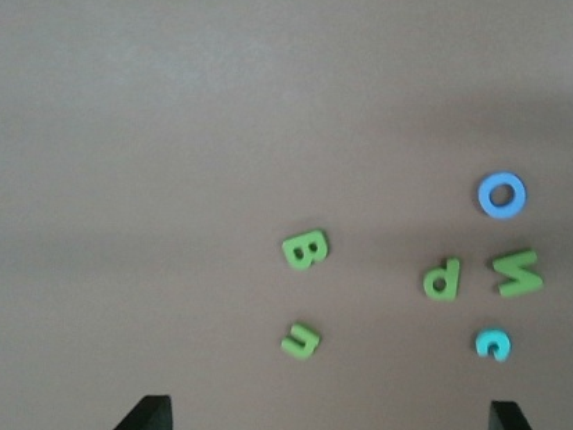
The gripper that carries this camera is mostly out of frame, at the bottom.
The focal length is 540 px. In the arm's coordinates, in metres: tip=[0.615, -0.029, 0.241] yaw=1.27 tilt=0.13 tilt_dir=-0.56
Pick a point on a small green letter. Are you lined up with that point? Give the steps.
Small green letter: at (307, 248)
Spot straight below the gripper: (361, 238)
Gap right in the picture ≈ -0.040 m
Gap up in the picture ≈ -0.006 m
Picture right, in the arm's axes = (cos(yaw), sin(yaw)) = (cos(1.27), sin(1.27)) = (0.296, 0.955)
Picture up, in the arm's axes = (-sin(yaw), cos(yaw)) = (-0.955, 0.296)
Move = gap right * picture right + gap up * picture up = -0.040 * (0.296, 0.955) + (-0.006) * (-0.955, 0.296) = (-0.006, -0.040) m
New position = tip + move = (0.615, -0.029) + (-0.006, -0.040) = (0.609, -0.069) m
Distance to move = sqrt((-0.006)^2 + (-0.040)^2) = 0.040 m
Lined up (within 0.02 m)? 0.040 >= 0.02, so no
